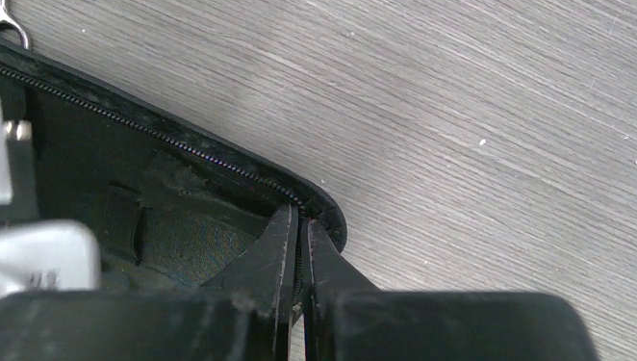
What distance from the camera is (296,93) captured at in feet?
0.725

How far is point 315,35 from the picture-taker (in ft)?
0.735

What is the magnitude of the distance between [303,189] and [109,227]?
0.095 meters

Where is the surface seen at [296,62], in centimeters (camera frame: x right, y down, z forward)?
(-1.2, -6.3, 22.2)

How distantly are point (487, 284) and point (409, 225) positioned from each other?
0.176 ft

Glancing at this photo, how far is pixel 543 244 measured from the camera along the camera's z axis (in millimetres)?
231

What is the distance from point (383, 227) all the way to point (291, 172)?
0.193 feet

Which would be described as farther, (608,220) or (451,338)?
(608,220)

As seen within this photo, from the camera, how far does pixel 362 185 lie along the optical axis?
22.2 centimetres

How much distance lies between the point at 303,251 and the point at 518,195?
0.168 meters

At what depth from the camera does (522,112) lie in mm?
235

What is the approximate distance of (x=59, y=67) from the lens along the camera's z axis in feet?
0.601

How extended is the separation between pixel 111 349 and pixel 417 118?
21.3cm

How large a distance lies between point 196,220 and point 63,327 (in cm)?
17.0

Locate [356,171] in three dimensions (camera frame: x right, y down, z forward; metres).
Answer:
(0.020, -0.005, 0.222)

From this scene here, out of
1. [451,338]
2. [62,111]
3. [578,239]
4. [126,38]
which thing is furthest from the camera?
[578,239]

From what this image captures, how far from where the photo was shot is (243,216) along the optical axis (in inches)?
7.82

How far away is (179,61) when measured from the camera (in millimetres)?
215

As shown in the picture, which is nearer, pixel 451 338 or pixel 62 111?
pixel 451 338

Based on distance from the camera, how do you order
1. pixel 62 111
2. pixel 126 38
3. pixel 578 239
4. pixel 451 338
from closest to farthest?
pixel 451 338
pixel 62 111
pixel 126 38
pixel 578 239

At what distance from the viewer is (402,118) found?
0.743ft

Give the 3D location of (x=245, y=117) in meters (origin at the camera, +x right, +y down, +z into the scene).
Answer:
(-0.038, -0.033, 0.217)
